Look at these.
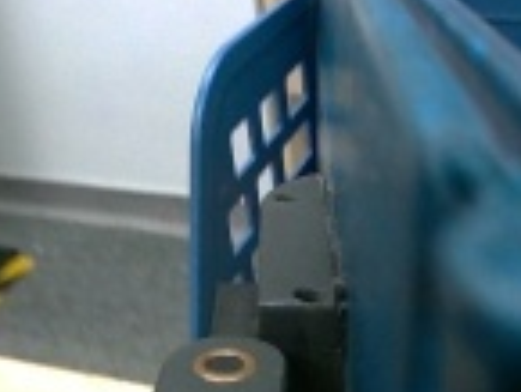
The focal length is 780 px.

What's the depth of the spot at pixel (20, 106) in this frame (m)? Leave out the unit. 1.76
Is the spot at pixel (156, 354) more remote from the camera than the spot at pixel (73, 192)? no
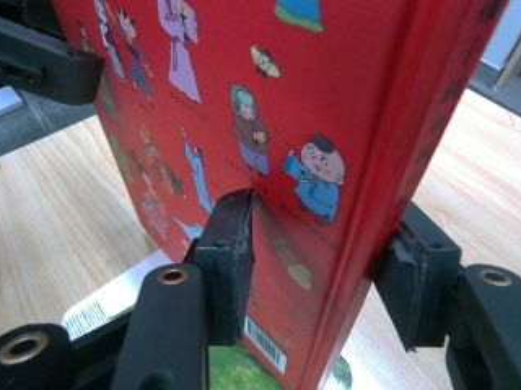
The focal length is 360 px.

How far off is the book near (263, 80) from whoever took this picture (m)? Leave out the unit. 0.07
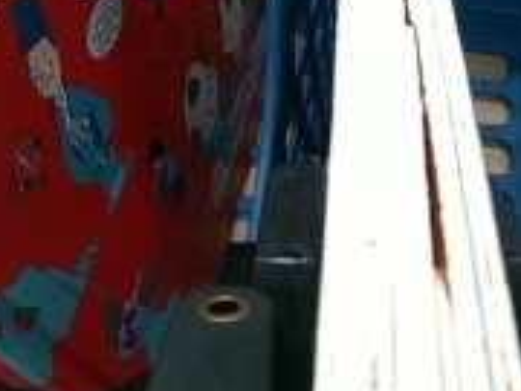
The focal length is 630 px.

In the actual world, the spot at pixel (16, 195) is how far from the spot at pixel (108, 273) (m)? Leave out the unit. 0.04
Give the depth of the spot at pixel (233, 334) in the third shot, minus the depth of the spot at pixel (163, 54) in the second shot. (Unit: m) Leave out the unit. -0.03
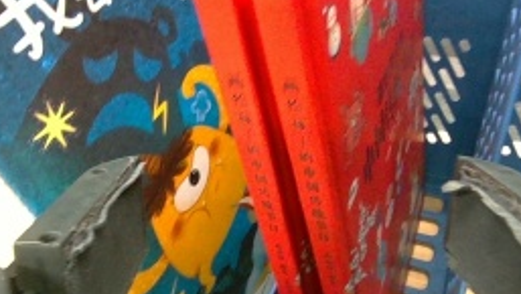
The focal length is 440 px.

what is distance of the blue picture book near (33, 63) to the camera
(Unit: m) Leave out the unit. 0.15
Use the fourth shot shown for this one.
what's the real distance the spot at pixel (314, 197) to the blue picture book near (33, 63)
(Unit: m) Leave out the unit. 0.10
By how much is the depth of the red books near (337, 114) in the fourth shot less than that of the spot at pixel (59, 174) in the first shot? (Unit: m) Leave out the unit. 1.70
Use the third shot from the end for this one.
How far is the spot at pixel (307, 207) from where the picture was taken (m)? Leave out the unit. 0.08
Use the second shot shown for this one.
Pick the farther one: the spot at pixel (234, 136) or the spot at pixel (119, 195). spot at pixel (119, 195)
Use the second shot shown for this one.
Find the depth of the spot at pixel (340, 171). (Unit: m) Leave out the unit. 0.06
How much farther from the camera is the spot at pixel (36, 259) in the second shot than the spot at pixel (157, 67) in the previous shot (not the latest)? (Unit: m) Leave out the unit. 0.12
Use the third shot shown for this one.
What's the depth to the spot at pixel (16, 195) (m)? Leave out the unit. 0.11
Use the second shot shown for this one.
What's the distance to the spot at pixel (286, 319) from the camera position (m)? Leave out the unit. 0.13
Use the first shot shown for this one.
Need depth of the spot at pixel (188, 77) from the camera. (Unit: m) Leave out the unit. 1.56
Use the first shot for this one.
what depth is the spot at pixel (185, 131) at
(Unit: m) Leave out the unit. 1.64
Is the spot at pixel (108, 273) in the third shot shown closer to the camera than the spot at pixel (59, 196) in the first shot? yes
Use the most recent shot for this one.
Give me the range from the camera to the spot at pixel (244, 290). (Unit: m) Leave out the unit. 0.27
